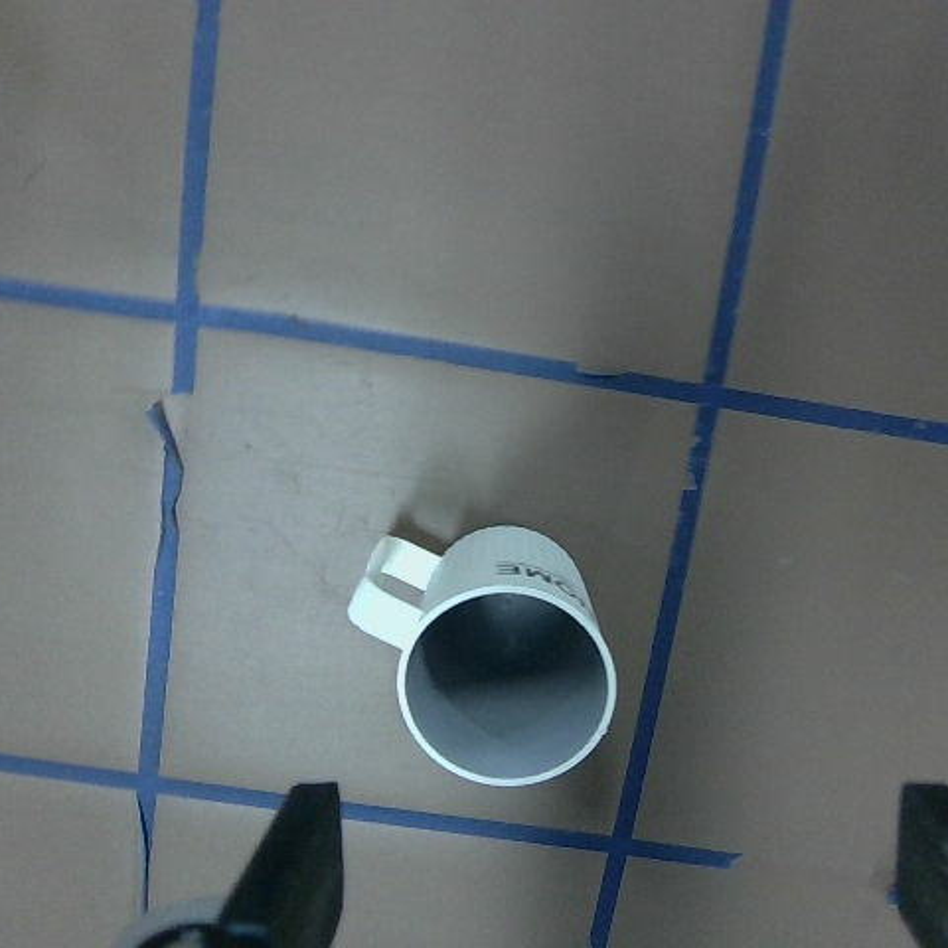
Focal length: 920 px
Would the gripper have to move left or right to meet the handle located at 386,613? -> left
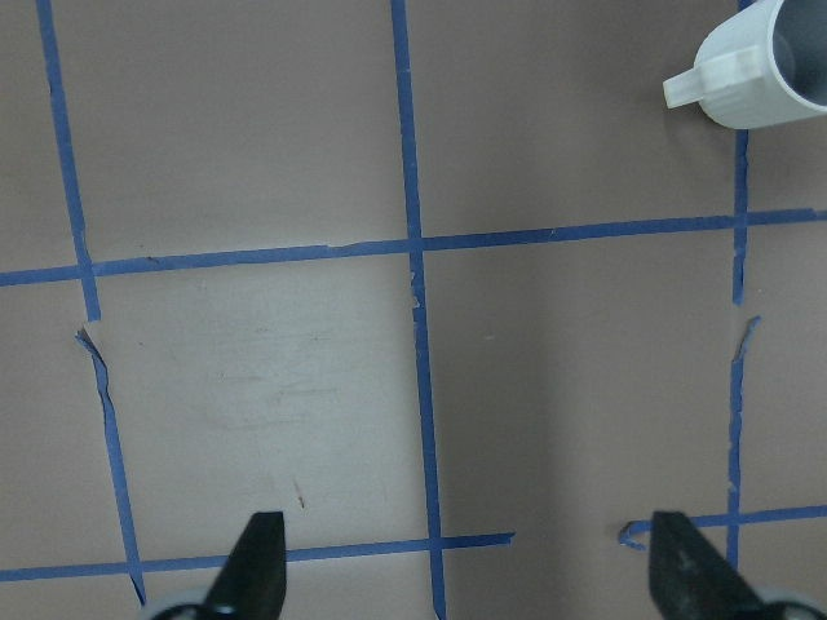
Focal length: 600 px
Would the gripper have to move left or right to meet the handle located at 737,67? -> right
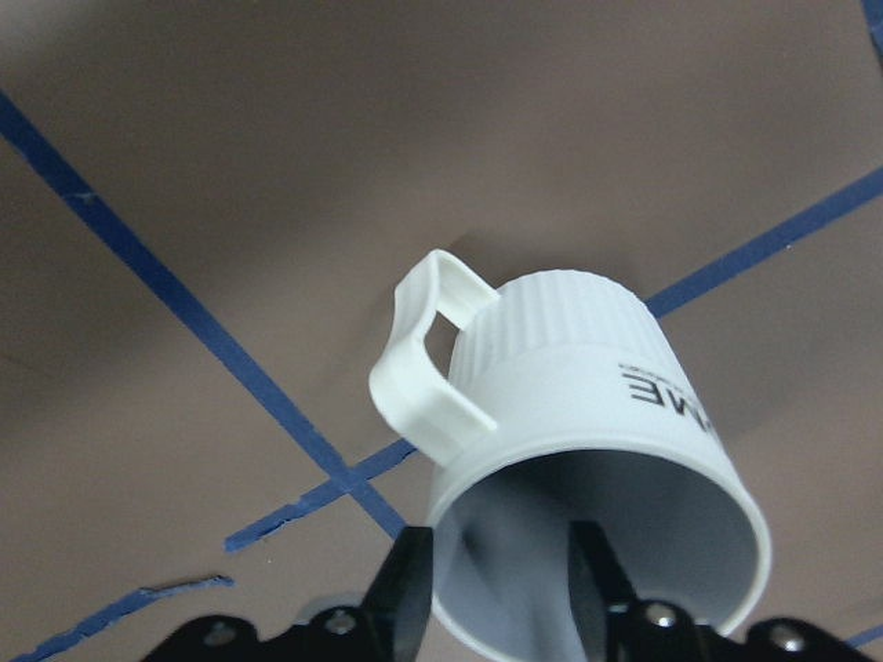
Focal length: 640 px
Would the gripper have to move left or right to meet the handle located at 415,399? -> left
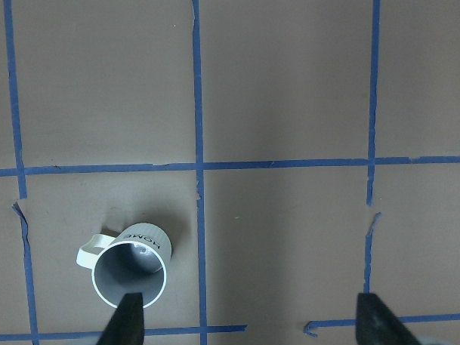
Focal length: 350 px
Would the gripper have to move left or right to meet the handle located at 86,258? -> left
